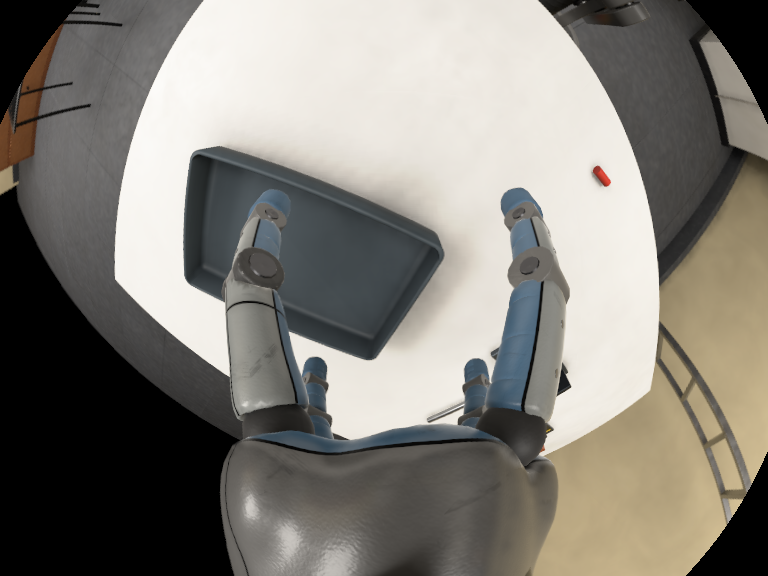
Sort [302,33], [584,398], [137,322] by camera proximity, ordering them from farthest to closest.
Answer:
[137,322], [584,398], [302,33]

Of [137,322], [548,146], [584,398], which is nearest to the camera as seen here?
[548,146]

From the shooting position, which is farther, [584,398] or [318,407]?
[584,398]

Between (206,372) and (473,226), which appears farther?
(206,372)

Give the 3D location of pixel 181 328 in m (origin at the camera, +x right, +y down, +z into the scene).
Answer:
(-0.315, 0.063, 0.299)

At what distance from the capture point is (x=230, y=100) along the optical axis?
0.143m

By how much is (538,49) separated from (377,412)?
492 millimetres

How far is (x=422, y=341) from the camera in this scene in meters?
0.277

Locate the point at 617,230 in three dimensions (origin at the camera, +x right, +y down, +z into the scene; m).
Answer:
(0.254, -0.062, 0.184)

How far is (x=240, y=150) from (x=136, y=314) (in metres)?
2.309

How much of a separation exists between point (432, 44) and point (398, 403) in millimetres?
424

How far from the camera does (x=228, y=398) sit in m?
1.853

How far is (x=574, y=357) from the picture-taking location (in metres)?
0.292

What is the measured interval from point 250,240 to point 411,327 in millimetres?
218

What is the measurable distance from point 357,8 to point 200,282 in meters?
0.289

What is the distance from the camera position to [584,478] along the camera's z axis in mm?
694

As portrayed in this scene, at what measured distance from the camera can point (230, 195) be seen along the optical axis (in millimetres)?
188

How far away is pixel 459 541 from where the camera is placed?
18 millimetres

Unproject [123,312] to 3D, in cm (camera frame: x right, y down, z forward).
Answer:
(-234.5, 22.1, 138.1)

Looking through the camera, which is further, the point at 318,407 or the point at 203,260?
the point at 203,260

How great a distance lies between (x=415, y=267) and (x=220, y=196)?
194 millimetres

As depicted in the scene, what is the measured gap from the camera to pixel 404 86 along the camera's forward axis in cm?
14.2

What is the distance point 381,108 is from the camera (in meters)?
0.153
